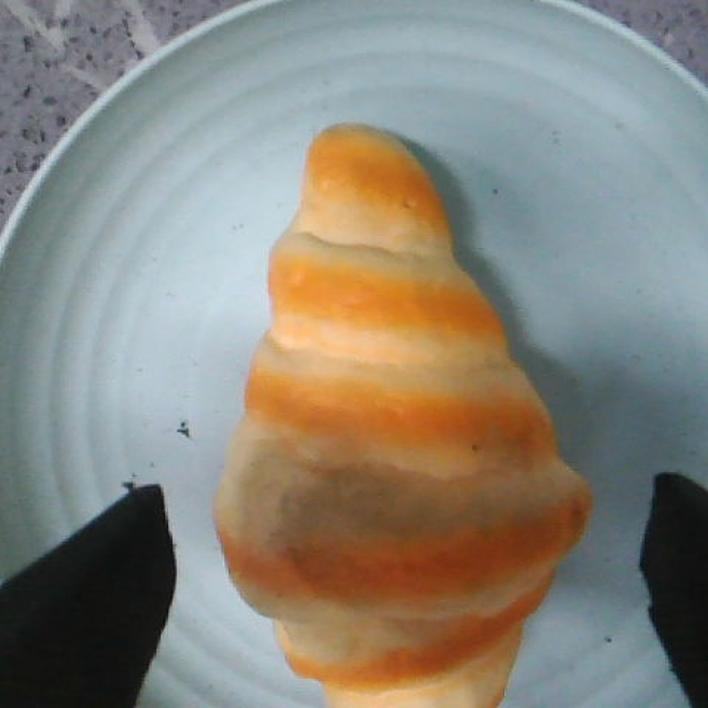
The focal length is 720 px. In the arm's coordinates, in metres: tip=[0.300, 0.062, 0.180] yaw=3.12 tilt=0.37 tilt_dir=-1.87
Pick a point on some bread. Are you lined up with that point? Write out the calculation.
Bread: pixel (401, 508)
Where the gripper would land: (406, 496)
Error right in the image ≈ -0.001 m
Error up in the image ≈ -0.002 m
Image right, in the arm's axes = (cos(yaw), sin(yaw)) = (cos(3.12), sin(3.12)) = (-1.000, 0.022)
Image up, in the arm's axes = (-sin(yaw), cos(yaw)) = (-0.022, -1.000)
Move = error right × image right + error up × image up = -0.001 × (-1.000, 0.022) + (-0.002) × (-0.022, -1.000) = (0.001, 0.002) m
New position = tip + move = (0.300, 0.062) + (0.001, 0.002) = (0.301, 0.064) m
Length of the move = √(0.001² + 0.002²) = 0.002 m
Lined up (within 0.02 m)? 0.002 < 0.02, so yes
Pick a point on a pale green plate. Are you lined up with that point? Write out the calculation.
Pale green plate: pixel (634, 242)
Where the gripper would land: (406, 496)
Error right in the image ≈ 0.067 m
Error up in the image ≈ 0.055 m
Image right, in the arm's axes = (cos(yaw), sin(yaw)) = (cos(3.12), sin(3.12)) = (-1.000, 0.022)
Image up, in the arm's axes = (-sin(yaw), cos(yaw)) = (-0.022, -1.000)
Move = error right × image right + error up × image up = 0.067 × (-1.000, 0.022) + 0.055 × (-0.022, -1.000) = (-0.068, -0.054) m
New position = tip + move = (0.300, 0.062) + (-0.068, -0.054) = (0.232, 0.008) m
Length of the move = √((-0.068)² + (-0.054)²) = 0.087 m
Lined up (within 0.02 m)? 0.087 ≥ 0.02, so no
